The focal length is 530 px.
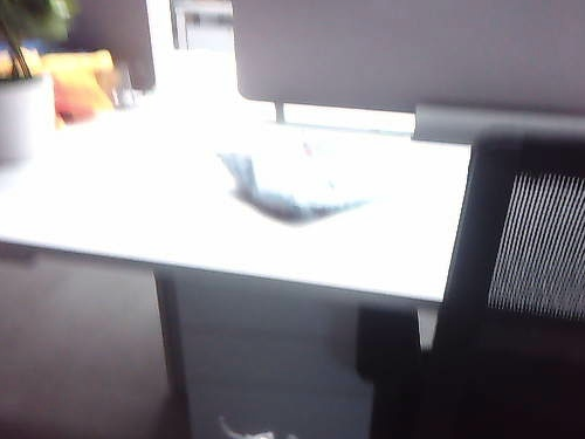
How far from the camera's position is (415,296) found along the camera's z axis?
1.909 feet

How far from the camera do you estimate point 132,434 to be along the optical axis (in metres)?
1.360

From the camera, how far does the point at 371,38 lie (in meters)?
1.117

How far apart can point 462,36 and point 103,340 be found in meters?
1.360

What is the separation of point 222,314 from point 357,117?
0.550 meters

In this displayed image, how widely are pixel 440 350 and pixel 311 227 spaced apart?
301 millimetres

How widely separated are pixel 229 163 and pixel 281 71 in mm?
431

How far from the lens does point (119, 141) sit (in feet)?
3.559

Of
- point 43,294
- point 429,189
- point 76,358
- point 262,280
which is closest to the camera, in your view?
point 262,280

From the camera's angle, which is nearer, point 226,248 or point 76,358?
point 226,248

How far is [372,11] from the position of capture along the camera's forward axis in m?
1.090

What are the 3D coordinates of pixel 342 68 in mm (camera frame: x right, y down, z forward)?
(108, -326, 1162)

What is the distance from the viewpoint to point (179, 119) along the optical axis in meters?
1.232

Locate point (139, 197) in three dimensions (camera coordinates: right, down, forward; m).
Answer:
(-0.232, -0.033, 0.831)

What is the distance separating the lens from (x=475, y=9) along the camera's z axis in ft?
3.420

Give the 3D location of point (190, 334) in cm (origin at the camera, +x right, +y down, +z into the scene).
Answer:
(-19.3, 21.7, 101.1)

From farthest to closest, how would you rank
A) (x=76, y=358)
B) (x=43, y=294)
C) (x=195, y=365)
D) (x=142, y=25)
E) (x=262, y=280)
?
(x=43, y=294) > (x=76, y=358) > (x=142, y=25) > (x=195, y=365) > (x=262, y=280)

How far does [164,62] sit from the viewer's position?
1.477 meters

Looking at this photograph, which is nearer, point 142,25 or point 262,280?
point 262,280

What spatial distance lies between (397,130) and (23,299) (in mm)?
1475

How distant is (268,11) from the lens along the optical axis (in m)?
1.144

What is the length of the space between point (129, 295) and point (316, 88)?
3.703ft

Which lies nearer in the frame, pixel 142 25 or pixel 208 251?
pixel 208 251
